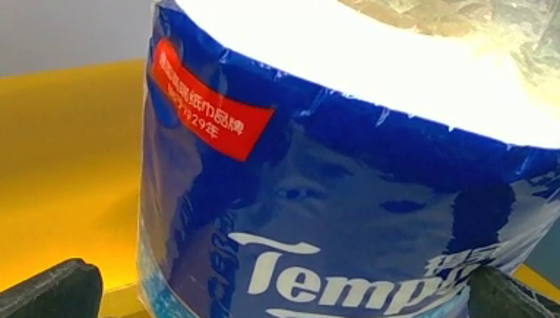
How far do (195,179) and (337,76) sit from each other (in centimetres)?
3.5

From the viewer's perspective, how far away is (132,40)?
0.517m

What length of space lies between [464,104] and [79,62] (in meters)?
0.436

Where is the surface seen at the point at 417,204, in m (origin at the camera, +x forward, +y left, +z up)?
(0.107, -0.023, -0.008)

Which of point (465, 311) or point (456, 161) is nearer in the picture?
point (456, 161)

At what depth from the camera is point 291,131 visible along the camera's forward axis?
102 mm

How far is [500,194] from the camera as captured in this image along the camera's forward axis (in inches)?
4.21

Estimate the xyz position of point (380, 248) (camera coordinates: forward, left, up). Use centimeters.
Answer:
(11.4, -1.8, -1.6)

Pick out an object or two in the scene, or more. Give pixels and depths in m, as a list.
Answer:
- blue-and-white Tempo paper towel roll [344, 182]: 0.105 m

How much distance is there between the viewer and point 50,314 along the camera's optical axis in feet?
0.400

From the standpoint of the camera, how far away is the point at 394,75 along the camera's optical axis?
10.3 centimetres

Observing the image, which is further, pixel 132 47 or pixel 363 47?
pixel 132 47

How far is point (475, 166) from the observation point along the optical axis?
10.2cm

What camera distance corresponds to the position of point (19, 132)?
291mm

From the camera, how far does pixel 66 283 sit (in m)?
0.131

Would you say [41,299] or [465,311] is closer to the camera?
[41,299]

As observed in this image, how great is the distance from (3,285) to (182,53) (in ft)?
0.420
